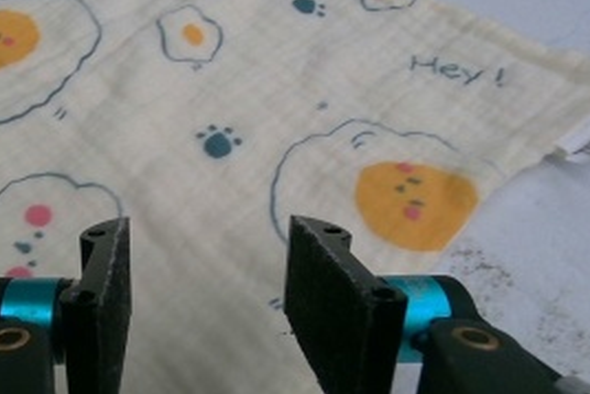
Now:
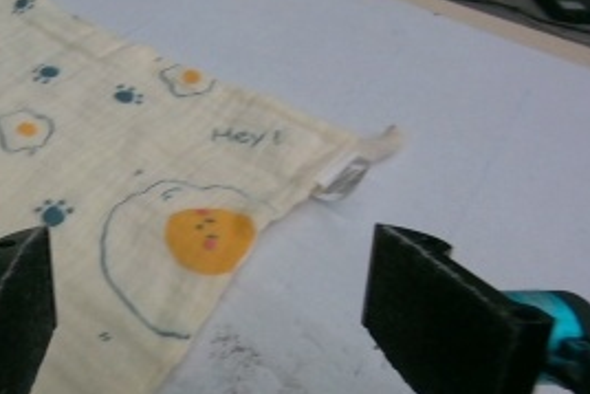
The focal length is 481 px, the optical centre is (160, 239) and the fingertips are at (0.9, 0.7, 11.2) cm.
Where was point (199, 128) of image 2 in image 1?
[394, 53]
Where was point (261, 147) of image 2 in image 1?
[476, 87]
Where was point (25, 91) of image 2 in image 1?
out of view
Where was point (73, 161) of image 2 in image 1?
[244, 83]
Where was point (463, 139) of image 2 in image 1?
out of view
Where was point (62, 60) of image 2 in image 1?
out of view
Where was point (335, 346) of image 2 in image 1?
out of view
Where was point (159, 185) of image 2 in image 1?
[348, 126]
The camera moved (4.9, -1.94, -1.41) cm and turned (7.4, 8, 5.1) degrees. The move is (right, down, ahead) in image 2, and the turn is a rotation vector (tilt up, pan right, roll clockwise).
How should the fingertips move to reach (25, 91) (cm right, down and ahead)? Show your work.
Same point in image 1: out of view, so can't triangulate
Depth by eye ≈ 25.2 cm
Right of the camera = (x - centre x) × depth / focal length = (25 - 160) × 25.2 / 481 = -7.1 cm
Down from the camera = (y - centre y) × depth / focal length = (91 - 239) × 25.2 / 481 = -7.8 cm
Offset = (right, down, depth) - fingertips = (-7.1, -7.8, 25.2) - (0.9, 0.7, 11.2) = (-8.0, -8.5, 14.0) cm
Would the fingertips close on that exact spot? no
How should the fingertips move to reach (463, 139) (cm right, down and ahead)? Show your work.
Same point in image 1: out of view, so can't triangulate
Depth by eye ≈ 23.8 cm
Right of the camera ≈ 15.2 cm
Down from the camera ≈ -5.0 cm
Offset = (right, down, depth) - fingertips = (15.2, -5.0, 23.8) - (0.9, 0.7, 11.2) = (14.3, -5.7, 12.6) cm
Would the fingertips close on that exact spot? no
